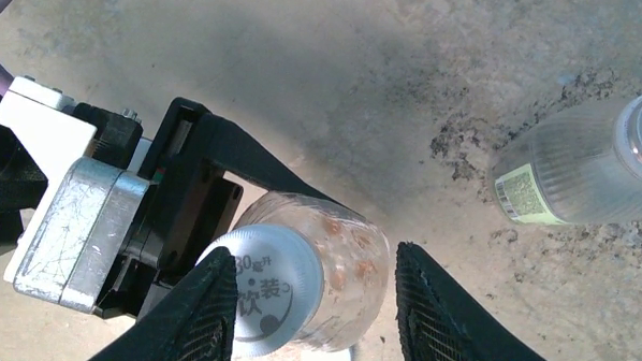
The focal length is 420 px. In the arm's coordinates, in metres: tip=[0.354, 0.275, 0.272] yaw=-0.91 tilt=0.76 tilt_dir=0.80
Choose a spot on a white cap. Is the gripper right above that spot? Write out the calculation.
White cap: pixel (279, 271)
Where the gripper would land: (324, 264)
Gap right in the image: about -0.011 m
Gap up in the image: about -0.001 m
Image right, in the arm's axes = (cos(yaw), sin(yaw)) = (cos(-0.91), sin(-0.91)) = (0.614, -0.790)
Image up, in the arm's axes = (-sin(yaw), cos(yaw)) = (0.790, 0.614)
Move = gap right * image right + gap up * image up = -0.011 * (0.614, -0.790) + (-0.001) * (0.790, 0.614) = (-0.008, 0.008) m
Target = tip + move = (0.354, 0.275) + (-0.008, 0.008) = (0.346, 0.283) m
Length of the move = sqrt((-0.008)^2 + 0.008^2) = 0.011 m
Lined up (within 0.02 m)? 0.011 < 0.02, so yes
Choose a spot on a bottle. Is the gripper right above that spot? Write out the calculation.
Bottle: pixel (582, 167)
Where the gripper would land: (324, 264)
Gap right in the image: about 0.105 m
Gap up in the image: about 0.036 m
Image right, in the arm's axes = (cos(yaw), sin(yaw)) = (cos(-0.91), sin(-0.91)) = (0.614, -0.790)
Image up, in the arm's axes = (-sin(yaw), cos(yaw)) = (0.790, 0.614)
Move = gap right * image right + gap up * image up = 0.105 * (0.614, -0.790) + 0.036 * (0.790, 0.614) = (0.093, -0.061) m
Target = tip + move = (0.354, 0.275) + (0.093, -0.061) = (0.447, 0.214) m
Length of the move = sqrt(0.093^2 + (-0.061)^2) = 0.111 m
Lined up (within 0.02 m)? 0.111 >= 0.02, so no
